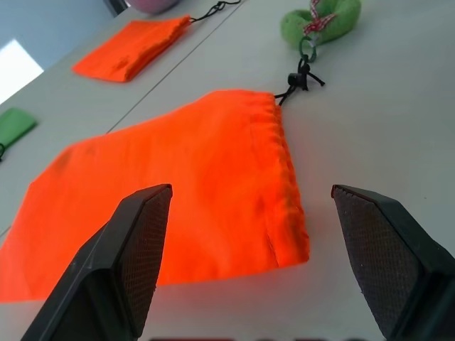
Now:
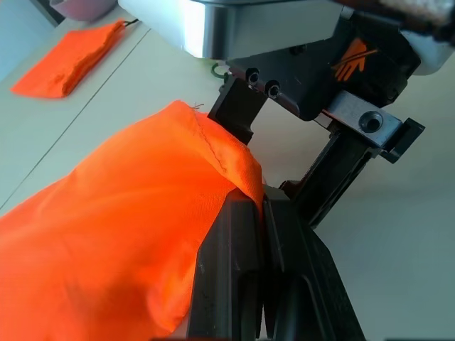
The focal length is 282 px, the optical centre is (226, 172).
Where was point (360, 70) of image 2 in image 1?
out of view
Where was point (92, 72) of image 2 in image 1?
[155, 62]
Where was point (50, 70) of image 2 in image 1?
[112, 55]
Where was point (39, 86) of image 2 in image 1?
[101, 69]
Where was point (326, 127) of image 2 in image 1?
moved
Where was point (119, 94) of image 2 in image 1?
[184, 86]
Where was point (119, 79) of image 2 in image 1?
[184, 72]
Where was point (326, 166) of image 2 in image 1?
moved
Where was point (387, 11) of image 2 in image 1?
out of view
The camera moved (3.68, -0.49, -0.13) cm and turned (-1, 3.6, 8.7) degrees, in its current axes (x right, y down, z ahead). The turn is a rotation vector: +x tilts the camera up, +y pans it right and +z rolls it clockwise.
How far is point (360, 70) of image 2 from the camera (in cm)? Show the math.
Same point in image 1: out of view, so can't triangulate
Depth ≈ 9.1 cm
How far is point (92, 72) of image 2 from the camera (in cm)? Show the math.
Same point in image 1: (155, 62)
Lens distortion: small
With the camera's turn undone = (155, 62) rotated by (1, -3.6, -8.7) degrees = (119, 68)
Shift in x = 119 - 92 = 27 px
Pixels from centre = 119 - 226 = -107 px
Depth = (focal length * move right - pixels from centre * move ahead) / shift = (282 * 3.68 - (-107) * (-0.13)) / 27 = (1037.76 - 13.91) / 27 = 1023.85 / 27 = 37.9 cm
